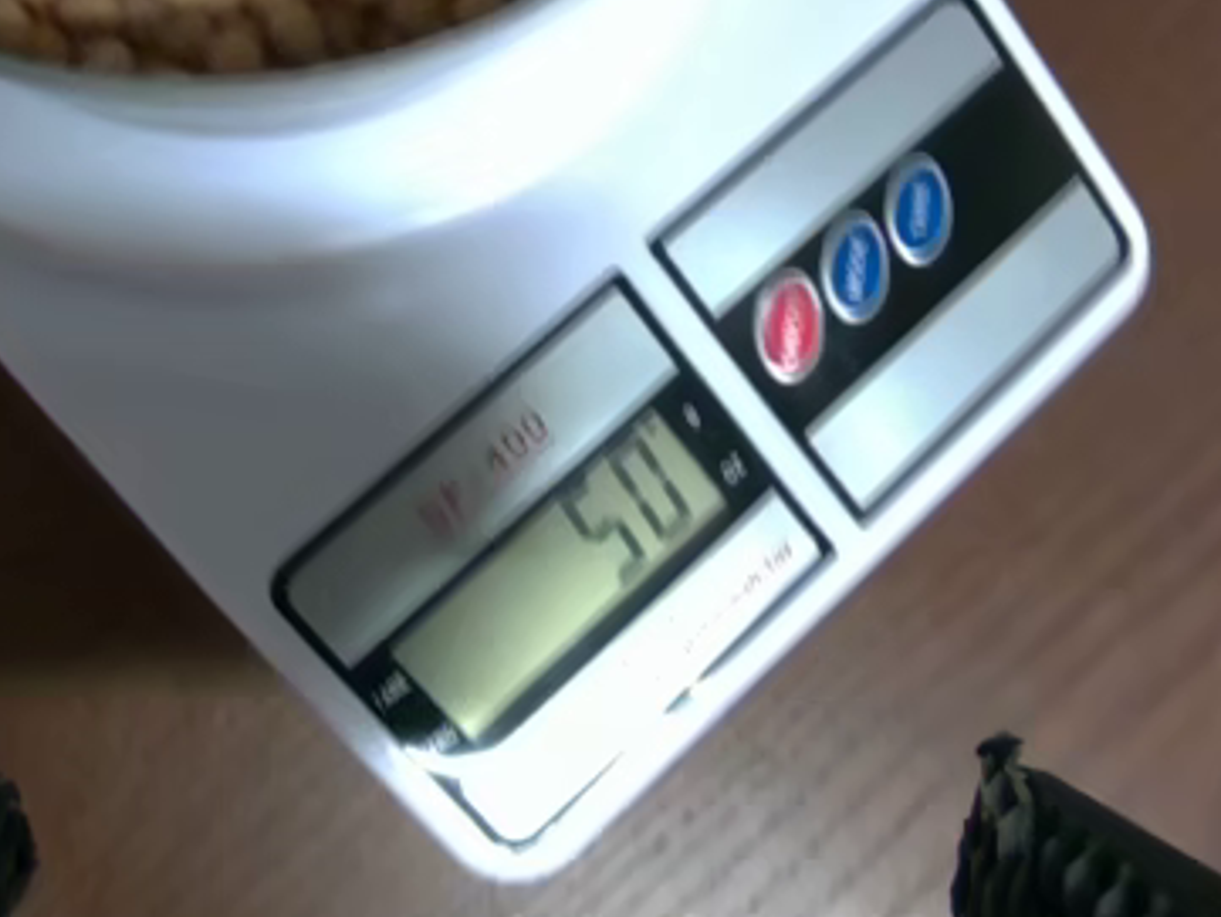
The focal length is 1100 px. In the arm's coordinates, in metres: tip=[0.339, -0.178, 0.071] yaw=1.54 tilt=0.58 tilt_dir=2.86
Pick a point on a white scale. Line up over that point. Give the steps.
White scale: at (529, 451)
Spot straight below the gripper: (425, 722)
Offset right in the image ≈ 0.014 m
Offset up in the image ≈ 0.038 m
Image right, in the arm's axes = (cos(yaw), sin(yaw)) = (cos(1.54), sin(1.54)) = (0.031, 1.000)
Image up, in the arm's axes = (-sin(yaw), cos(yaw)) = (-1.000, 0.031)
Move = offset right * image right + offset up * image up = 0.014 * (0.031, 1.000) + 0.038 * (-1.000, 0.031) = (-0.038, 0.015) m
New position = tip + move = (0.339, -0.178) + (-0.038, 0.015) = (0.301, -0.163) m
Distance to move = sqrt((-0.038)^2 + 0.015^2) = 0.041 m
Lined up to begin with (within 0.02 m)? 0.041 >= 0.02, so no
